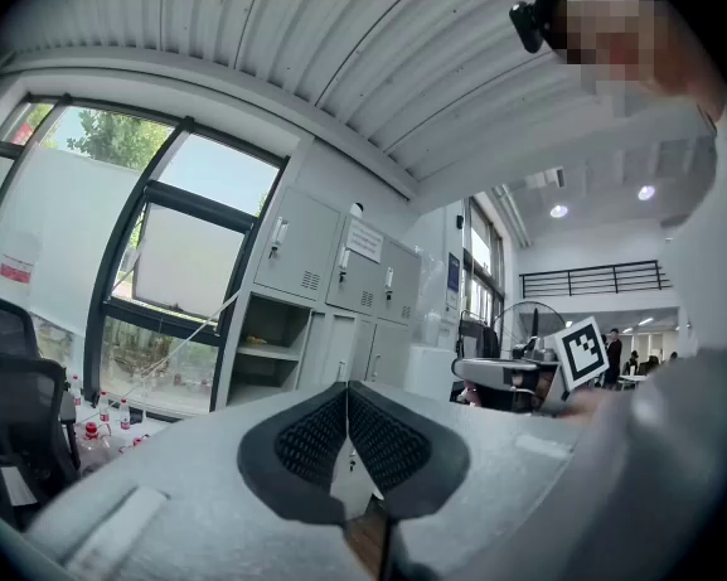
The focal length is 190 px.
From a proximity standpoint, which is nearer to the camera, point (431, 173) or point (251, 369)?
point (251, 369)

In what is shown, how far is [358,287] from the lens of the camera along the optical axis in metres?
0.880

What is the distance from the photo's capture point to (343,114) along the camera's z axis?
4.031 ft

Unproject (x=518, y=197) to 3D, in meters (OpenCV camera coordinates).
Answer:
(4.182, -2.467, 4.048)

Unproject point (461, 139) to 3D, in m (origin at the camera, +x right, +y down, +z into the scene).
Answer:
(0.850, -1.271, 1.267)

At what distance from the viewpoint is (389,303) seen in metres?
1.000

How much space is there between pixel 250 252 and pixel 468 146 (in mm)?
1974

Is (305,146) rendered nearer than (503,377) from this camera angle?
No

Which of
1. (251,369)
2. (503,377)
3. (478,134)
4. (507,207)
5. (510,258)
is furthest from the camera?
(510,258)

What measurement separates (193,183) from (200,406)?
1.686 meters

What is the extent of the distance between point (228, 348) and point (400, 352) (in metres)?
0.829

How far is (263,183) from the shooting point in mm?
1332

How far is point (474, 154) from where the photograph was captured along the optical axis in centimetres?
136.6

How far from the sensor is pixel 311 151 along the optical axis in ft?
4.200

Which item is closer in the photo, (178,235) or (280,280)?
(280,280)

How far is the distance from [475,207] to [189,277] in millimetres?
5598

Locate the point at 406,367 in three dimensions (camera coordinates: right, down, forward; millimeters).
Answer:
(252, 448, 1058)

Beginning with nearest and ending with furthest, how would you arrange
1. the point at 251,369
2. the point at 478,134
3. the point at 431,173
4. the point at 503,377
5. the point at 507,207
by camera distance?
the point at 503,377 → the point at 251,369 → the point at 478,134 → the point at 431,173 → the point at 507,207

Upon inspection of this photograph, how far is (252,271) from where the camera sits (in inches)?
23.94

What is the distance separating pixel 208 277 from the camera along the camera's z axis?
3.615ft

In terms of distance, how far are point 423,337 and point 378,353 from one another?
660 mm

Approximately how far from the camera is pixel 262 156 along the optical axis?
130.3 centimetres

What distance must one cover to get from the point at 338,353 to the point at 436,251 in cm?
197.9
